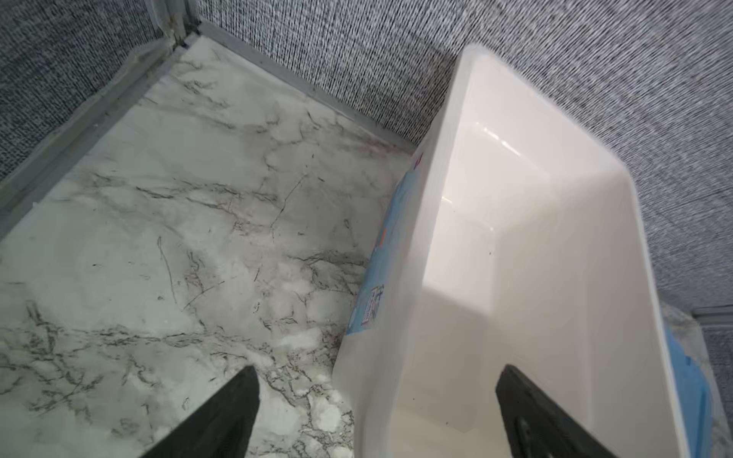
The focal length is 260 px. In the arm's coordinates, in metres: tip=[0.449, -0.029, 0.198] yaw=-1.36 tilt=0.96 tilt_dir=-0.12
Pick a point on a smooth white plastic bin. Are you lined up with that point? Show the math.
Smooth white plastic bin: pixel (446, 304)
Where the gripper would land if lowered vertically: (295, 368)
Gap right in the image ≈ 0.185 m
Gap up in the image ≈ 0.067 m
Image right, in the arm's axes = (cos(yaw), sin(yaw)) = (cos(-1.36), sin(-1.36)) = (0.209, -0.978)
Image up, in the arm's axes = (-sin(yaw), cos(yaw)) = (0.978, 0.209)
Move = gap right * image right + gap up * image up = 0.185 * (0.209, -0.978) + 0.067 * (0.978, 0.209) = (0.104, -0.167) m
New position = tip + move = (0.449, -0.029) + (0.104, -0.167) = (0.553, -0.196) m
Distance to move = sqrt(0.104^2 + (-0.167)^2) = 0.197 m
Lined up (within 0.02 m)? 0.197 >= 0.02, so no
